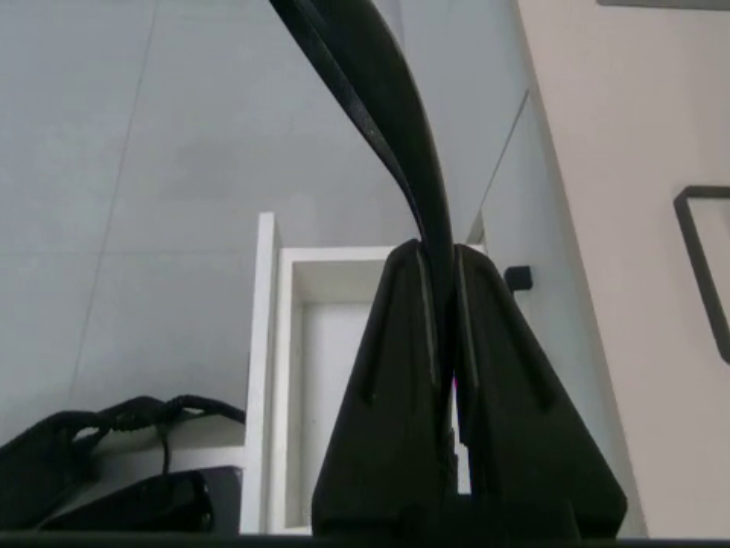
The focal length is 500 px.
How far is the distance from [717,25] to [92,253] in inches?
48.18

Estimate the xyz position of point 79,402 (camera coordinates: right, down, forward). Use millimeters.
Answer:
(-579, 262, 1050)

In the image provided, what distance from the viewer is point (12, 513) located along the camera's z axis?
0.713 metres

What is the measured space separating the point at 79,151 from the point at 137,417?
2.718ft

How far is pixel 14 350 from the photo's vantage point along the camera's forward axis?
43.29 inches

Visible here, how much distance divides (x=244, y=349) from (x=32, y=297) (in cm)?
49.7

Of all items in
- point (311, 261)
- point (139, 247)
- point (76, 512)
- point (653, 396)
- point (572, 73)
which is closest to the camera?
point (653, 396)

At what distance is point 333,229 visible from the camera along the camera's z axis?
1.162m

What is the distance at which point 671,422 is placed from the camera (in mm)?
261

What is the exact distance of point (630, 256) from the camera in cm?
30.6

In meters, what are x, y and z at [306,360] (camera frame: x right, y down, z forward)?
(-0.079, 0.116, 0.681)

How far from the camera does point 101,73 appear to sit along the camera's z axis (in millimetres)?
1412

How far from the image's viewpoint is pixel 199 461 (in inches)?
30.76

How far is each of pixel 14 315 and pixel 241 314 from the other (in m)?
0.494

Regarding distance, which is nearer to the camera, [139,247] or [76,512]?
[76,512]

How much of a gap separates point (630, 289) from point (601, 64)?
0.201 m

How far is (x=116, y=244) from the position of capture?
3.904 feet

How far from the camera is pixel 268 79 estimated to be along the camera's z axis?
1.370 metres

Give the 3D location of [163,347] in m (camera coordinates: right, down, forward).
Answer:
(-0.424, 0.155, 1.080)

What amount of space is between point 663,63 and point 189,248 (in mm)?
1022

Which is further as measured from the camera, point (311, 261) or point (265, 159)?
point (265, 159)

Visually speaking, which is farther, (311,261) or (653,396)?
(311,261)

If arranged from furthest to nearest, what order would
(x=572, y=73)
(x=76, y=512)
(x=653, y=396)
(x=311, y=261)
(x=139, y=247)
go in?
1. (x=139, y=247)
2. (x=76, y=512)
3. (x=311, y=261)
4. (x=572, y=73)
5. (x=653, y=396)
